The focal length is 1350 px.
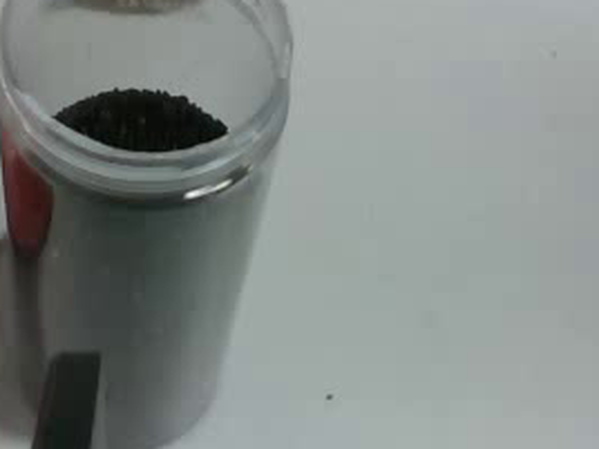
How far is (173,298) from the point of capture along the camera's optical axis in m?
0.321

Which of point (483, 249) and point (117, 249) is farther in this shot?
point (483, 249)

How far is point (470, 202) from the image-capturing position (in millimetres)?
481

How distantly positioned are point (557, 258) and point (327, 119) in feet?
0.308

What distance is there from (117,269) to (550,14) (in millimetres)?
276

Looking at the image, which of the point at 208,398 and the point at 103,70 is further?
the point at 208,398

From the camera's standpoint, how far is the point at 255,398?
1.426ft

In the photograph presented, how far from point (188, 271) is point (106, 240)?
0.027m

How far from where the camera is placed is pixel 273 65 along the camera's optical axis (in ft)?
0.950

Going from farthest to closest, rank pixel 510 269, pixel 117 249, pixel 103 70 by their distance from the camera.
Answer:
pixel 510 269 → pixel 103 70 → pixel 117 249

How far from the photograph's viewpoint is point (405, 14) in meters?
0.517

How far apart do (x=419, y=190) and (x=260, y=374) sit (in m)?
0.092

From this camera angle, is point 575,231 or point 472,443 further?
point 575,231

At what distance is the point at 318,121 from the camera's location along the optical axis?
1.604ft

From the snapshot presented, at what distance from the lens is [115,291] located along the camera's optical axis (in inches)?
12.29

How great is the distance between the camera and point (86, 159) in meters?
0.267

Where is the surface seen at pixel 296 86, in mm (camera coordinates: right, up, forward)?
(-1, 51, 495)

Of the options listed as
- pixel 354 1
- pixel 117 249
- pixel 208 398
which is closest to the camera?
pixel 117 249

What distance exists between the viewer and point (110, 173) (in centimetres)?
26.7

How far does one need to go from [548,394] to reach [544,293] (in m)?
0.037

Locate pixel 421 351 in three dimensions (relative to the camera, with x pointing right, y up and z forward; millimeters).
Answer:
(40, -42, 451)

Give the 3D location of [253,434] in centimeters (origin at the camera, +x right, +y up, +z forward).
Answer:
(-1.5, -6.7, 42.9)

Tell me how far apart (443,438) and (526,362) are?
0.040 metres
